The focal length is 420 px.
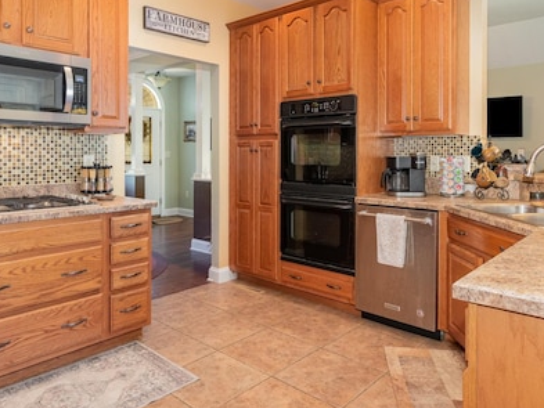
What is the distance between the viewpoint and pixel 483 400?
0.97 metres

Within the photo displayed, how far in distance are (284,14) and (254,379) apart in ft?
9.11

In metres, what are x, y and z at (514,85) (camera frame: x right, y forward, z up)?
(3.57, 5.91, 1.75)

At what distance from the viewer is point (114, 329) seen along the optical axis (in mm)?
2592

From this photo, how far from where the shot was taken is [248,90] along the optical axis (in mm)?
3744

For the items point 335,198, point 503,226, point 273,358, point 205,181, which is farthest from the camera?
point 205,181

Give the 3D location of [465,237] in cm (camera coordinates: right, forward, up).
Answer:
(117, 249, -20)

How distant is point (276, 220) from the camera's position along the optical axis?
3621mm

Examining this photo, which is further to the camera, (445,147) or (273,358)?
(445,147)

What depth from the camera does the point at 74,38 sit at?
8.31ft

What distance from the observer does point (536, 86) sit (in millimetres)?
5707

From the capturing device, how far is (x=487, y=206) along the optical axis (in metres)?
2.56

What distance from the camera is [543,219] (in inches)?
88.9

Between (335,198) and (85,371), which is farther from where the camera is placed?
(335,198)

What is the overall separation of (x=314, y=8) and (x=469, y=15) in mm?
1166

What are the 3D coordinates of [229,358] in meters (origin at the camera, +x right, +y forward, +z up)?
(-0.25, 2.56, -0.92)

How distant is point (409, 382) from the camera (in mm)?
2283

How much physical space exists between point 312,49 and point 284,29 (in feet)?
1.19

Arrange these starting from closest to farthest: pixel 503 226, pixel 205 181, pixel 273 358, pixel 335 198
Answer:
pixel 503 226
pixel 273 358
pixel 335 198
pixel 205 181

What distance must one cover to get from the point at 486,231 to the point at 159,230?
5.25 meters

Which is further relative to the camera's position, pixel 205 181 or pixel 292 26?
pixel 205 181

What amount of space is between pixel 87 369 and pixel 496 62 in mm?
6407

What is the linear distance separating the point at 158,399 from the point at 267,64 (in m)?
2.67
